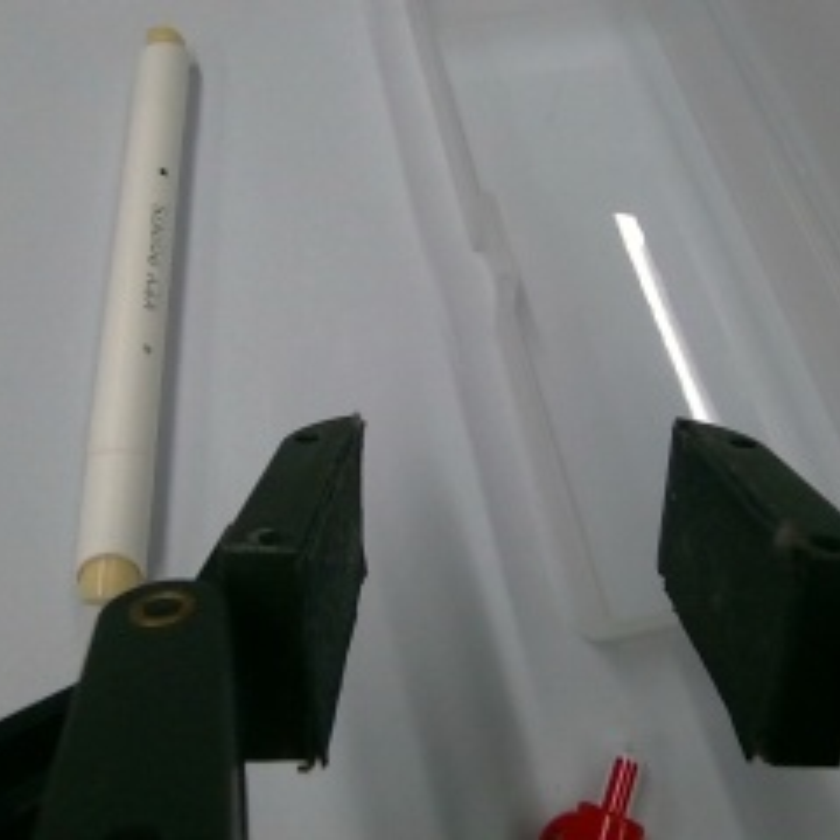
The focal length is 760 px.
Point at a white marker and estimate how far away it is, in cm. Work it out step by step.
Location: (134, 306)
Endpoints: (105, 314), (168, 320)
Apparent size = √((168 - 105)² + (320 - 314)²) = 63 px
Real size ≈ 1.3 cm
Distance = focal length × real size / apparent size = 760 × 1.3 / 63 = 15.7 cm
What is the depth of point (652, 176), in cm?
19.4
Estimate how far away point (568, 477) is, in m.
0.16
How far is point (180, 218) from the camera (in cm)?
18.5
